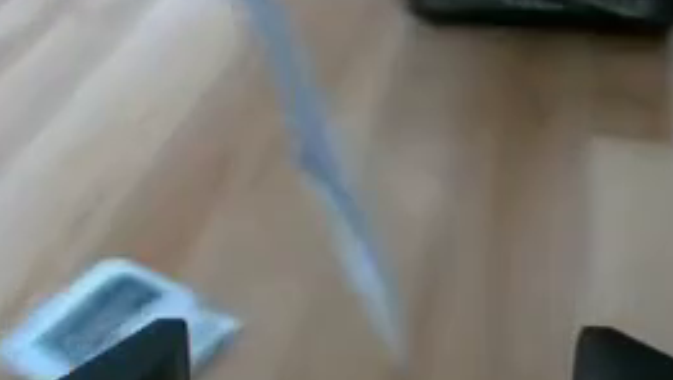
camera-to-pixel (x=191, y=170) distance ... 32.3 cm.
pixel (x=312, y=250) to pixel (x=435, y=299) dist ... 4.7 cm.
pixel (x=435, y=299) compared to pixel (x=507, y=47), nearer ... Pixel (x=435, y=299).
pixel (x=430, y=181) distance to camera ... 31.1 cm.
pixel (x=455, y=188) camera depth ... 30.8 cm.
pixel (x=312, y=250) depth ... 28.2 cm.
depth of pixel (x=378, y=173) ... 31.7 cm.
